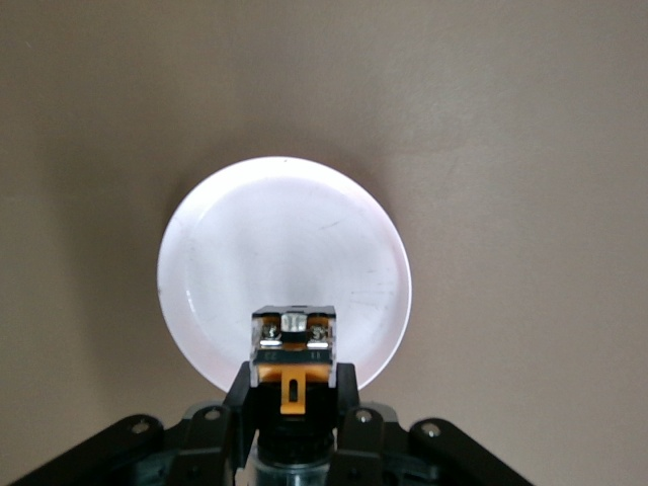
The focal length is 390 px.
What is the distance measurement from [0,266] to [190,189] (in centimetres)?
18.6

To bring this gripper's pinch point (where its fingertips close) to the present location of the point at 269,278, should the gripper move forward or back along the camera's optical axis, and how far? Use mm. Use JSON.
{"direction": "forward", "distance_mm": 131}

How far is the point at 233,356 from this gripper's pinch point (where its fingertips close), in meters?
0.159

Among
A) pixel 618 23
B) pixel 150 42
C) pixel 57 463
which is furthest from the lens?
pixel 150 42

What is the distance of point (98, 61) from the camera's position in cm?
28.7

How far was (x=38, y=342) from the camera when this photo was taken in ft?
1.098

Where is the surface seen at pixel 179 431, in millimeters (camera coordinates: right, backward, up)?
(-44, -116, -56)

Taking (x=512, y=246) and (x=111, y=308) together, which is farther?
(x=111, y=308)

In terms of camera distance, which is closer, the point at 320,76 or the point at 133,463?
the point at 133,463

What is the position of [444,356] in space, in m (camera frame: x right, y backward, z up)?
(0.088, -0.289, -0.083)

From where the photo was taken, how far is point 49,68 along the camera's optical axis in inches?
11.55

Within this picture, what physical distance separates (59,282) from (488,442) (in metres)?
0.366

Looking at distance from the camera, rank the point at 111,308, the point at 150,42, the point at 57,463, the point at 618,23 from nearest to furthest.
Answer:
1. the point at 57,463
2. the point at 618,23
3. the point at 150,42
4. the point at 111,308

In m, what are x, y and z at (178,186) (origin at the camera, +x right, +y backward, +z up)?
(-0.112, -0.295, 0.044)

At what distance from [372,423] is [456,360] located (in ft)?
0.642

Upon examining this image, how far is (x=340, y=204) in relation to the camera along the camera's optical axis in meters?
0.277

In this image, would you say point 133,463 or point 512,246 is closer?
point 133,463

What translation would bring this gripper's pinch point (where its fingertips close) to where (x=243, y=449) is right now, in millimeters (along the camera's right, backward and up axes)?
(-16, 37, -7)

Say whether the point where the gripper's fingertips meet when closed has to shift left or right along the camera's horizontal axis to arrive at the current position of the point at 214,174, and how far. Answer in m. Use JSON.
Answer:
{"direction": "left", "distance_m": 0.067}

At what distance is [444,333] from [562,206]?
118 mm

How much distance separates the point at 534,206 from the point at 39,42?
1.237ft

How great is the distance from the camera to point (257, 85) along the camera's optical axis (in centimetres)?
27.4

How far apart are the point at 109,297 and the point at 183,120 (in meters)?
0.155

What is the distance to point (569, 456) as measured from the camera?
0.288 metres

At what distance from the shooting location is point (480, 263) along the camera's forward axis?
274 millimetres

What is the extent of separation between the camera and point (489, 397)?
0.948 feet

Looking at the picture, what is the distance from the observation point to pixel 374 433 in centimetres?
10.9
